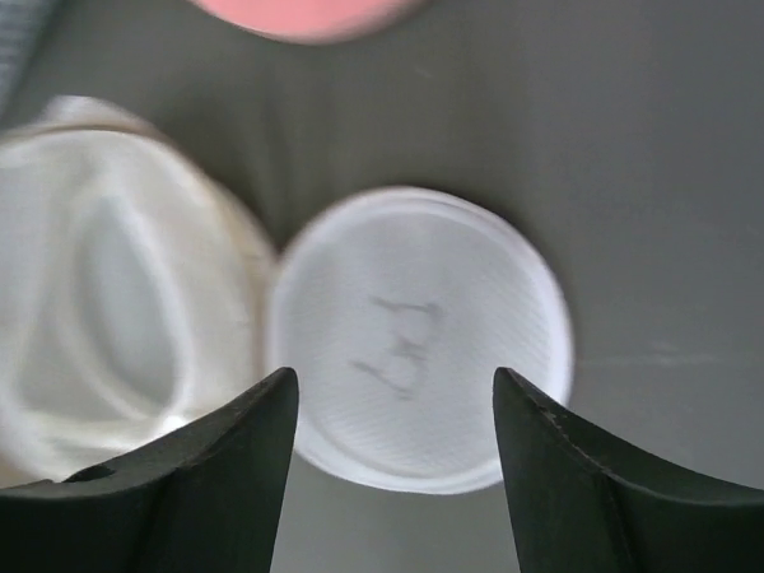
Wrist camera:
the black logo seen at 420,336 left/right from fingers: 11 millimetres right
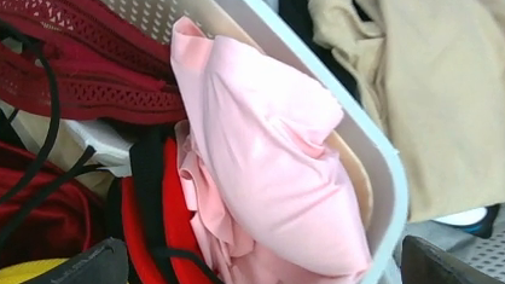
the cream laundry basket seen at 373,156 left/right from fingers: 64 millimetres right
